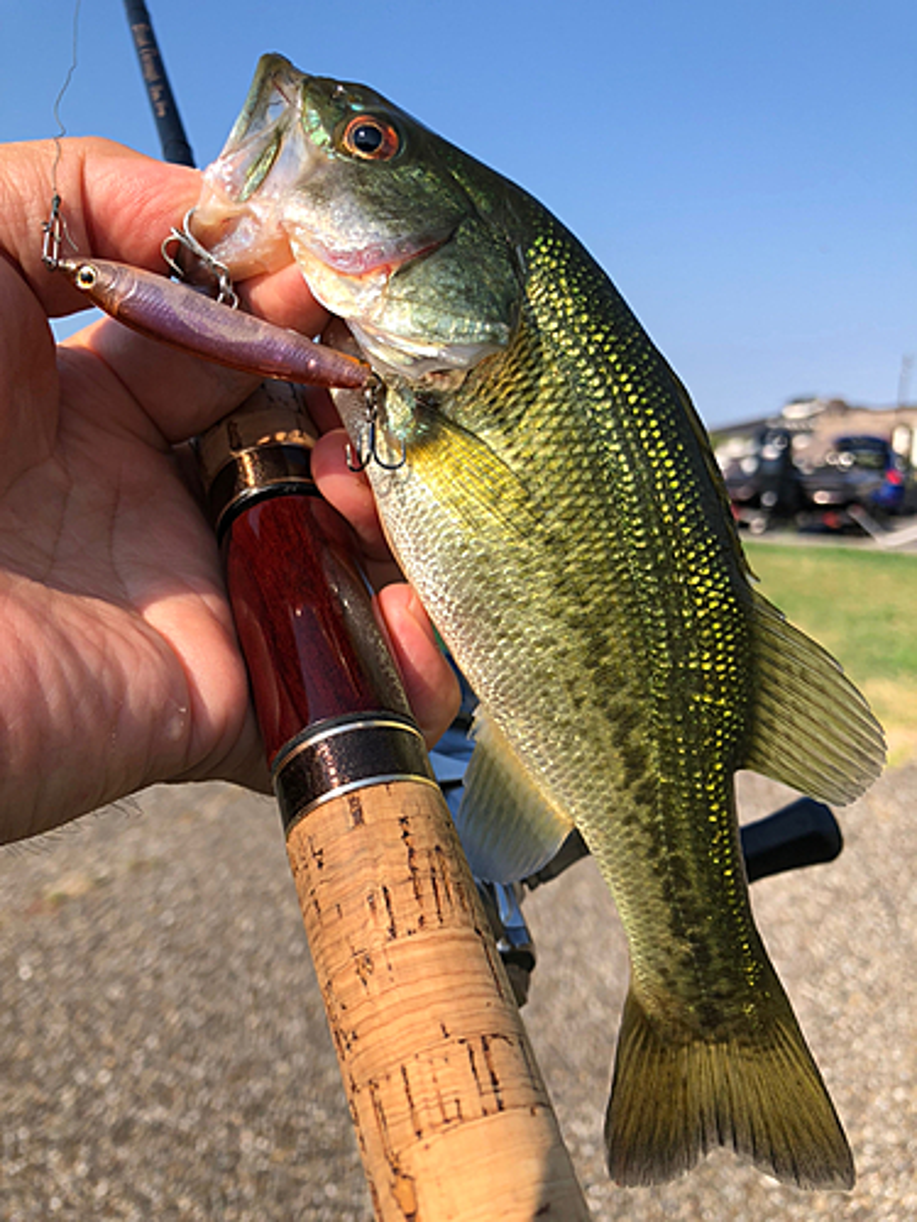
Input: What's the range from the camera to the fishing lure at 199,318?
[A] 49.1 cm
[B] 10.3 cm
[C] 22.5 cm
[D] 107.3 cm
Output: [C] 22.5 cm
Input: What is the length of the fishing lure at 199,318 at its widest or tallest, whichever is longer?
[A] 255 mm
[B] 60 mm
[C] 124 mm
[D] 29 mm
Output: [B] 60 mm
